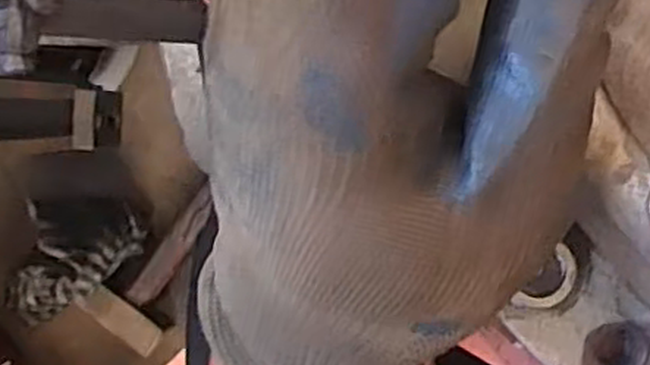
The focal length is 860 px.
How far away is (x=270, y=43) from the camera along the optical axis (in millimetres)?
165

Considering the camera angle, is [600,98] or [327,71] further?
[600,98]

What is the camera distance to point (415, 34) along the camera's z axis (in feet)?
0.51

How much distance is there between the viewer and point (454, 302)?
0.19m

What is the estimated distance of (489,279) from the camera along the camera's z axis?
18.4cm

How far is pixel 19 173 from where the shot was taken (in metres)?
0.94

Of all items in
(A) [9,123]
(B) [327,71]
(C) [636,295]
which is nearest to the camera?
(B) [327,71]

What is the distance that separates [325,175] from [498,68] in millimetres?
43

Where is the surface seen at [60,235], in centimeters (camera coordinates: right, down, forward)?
(-25.3, 5.1, 83.7)

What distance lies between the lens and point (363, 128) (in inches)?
6.33

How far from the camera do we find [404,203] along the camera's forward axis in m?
0.17

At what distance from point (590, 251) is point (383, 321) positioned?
0.11 meters

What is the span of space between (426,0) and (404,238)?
0.05m

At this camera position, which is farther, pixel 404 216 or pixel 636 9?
pixel 636 9

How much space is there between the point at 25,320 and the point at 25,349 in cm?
3.5

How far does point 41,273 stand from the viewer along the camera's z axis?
878 millimetres

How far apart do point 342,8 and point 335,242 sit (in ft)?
0.16

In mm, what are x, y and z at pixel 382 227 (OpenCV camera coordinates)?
(12, 9, 171)

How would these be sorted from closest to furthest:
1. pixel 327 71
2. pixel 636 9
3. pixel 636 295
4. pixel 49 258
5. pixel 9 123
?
pixel 327 71 → pixel 636 9 → pixel 636 295 → pixel 9 123 → pixel 49 258

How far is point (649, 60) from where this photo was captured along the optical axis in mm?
203

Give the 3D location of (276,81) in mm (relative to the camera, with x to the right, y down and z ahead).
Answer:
(-9, -19, 164)

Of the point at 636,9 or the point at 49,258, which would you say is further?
the point at 49,258
